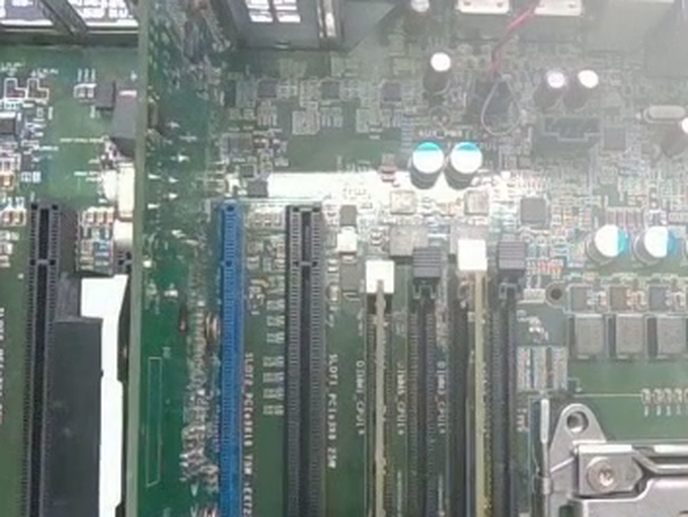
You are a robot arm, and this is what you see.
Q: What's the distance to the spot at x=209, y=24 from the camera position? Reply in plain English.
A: It's about 17 cm away.
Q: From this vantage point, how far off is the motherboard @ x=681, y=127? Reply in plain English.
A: The camera is 19 cm from the motherboard @ x=681, y=127.
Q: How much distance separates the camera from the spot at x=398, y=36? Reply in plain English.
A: I'd estimate 20 cm.
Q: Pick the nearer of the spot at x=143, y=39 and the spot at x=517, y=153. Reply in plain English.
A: That's the spot at x=143, y=39.
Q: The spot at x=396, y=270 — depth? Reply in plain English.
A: Somewhere near 19 cm.
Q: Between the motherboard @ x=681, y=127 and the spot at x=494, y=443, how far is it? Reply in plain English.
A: Around 9 cm, point to point.
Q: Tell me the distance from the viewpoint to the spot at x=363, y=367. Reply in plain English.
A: About 19 cm.
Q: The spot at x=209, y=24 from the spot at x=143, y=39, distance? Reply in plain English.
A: Around 4 cm.
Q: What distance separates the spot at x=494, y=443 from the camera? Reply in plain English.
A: Looks like 18 cm.
